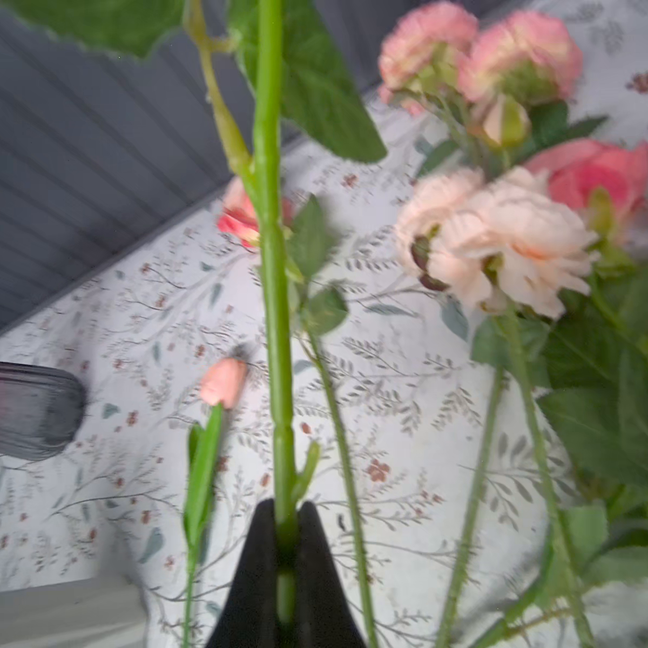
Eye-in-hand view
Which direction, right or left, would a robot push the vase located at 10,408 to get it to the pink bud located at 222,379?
Right.

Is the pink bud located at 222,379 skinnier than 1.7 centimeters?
No.

